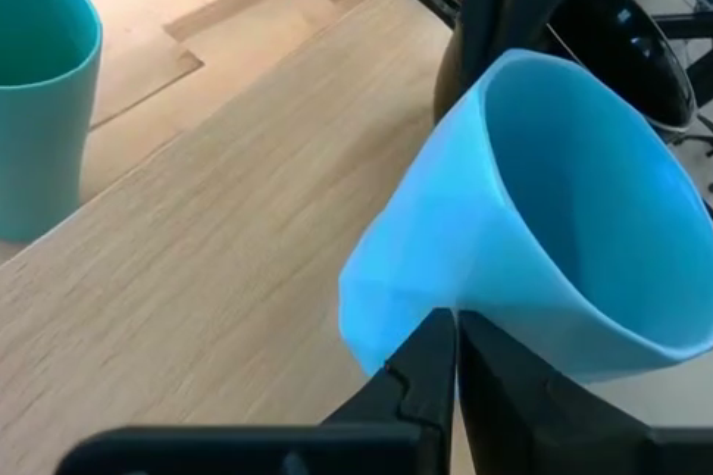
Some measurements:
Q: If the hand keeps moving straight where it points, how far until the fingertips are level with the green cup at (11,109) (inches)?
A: Approximately 3.2 in.
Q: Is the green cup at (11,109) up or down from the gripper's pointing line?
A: Move the gripper up.
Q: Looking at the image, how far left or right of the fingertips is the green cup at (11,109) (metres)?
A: Estimate: 0.157 m to the left.
